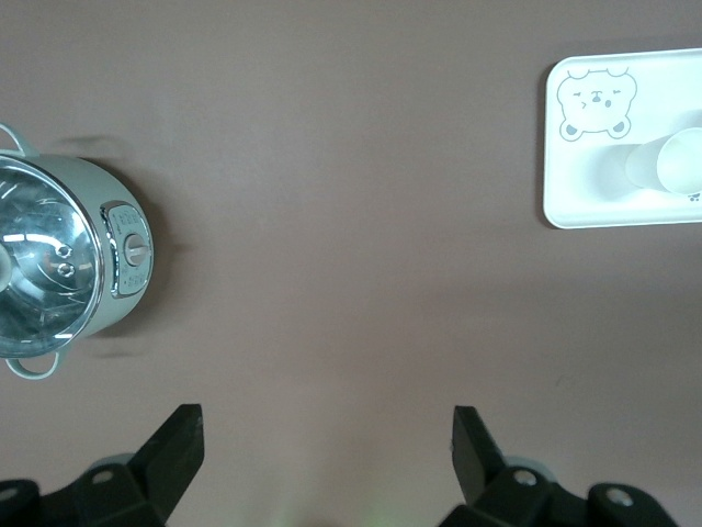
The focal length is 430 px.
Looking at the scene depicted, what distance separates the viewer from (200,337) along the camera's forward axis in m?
0.640

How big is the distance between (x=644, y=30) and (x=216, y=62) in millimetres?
559

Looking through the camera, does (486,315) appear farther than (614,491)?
Yes

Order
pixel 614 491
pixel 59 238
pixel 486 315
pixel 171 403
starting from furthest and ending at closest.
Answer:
pixel 171 403
pixel 486 315
pixel 59 238
pixel 614 491

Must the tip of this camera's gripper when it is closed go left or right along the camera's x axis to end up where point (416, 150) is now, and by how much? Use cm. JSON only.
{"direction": "right", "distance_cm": 9.5}

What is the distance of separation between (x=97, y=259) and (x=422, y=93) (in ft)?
1.481

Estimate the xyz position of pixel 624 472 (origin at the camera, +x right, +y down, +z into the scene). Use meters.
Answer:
(0.422, 0.319, 0.658)

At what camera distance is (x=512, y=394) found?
0.640 meters

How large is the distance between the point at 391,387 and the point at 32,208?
0.538m

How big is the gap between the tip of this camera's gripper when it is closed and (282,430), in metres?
0.545

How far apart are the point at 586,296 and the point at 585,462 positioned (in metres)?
0.267

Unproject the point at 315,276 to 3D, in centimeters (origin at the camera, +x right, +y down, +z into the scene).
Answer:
(-5.7, 1.1, 61.7)

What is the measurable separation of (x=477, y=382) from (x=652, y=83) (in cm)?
46.9

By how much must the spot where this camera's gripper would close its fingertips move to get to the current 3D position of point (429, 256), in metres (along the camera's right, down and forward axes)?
(0.117, -0.079, 0.441)

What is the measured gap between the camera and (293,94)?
0.571m

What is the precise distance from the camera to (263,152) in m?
0.587

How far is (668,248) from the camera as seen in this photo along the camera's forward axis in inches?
23.33

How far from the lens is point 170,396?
2.166 feet

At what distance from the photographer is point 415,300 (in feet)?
2.029

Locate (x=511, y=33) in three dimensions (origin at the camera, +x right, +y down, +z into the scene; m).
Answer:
(0.204, -0.305, 0.548)

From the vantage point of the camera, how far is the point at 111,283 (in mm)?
505

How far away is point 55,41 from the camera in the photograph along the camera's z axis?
1.866ft

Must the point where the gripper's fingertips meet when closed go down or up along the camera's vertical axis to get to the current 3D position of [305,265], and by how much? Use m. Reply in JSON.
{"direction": "up", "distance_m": 0.067}

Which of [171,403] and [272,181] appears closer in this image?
[272,181]

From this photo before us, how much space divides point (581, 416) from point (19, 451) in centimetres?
89.5

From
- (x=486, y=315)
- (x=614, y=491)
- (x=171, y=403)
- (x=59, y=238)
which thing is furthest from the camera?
(x=171, y=403)

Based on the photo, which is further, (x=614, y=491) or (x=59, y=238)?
(x=59, y=238)
